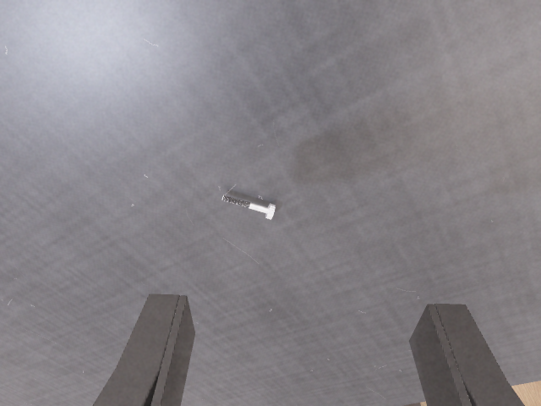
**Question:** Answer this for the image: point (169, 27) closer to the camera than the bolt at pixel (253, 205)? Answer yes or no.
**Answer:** Yes.

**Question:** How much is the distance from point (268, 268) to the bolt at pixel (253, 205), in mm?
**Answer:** Somewhere around 49 mm.

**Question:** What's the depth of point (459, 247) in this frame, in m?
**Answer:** I'd say 0.183 m.

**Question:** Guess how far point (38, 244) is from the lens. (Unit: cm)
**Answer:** Its depth is about 20.3 cm.

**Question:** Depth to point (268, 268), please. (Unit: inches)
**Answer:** Around 8.0 in.

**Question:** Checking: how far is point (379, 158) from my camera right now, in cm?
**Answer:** 15.4 cm from the camera.

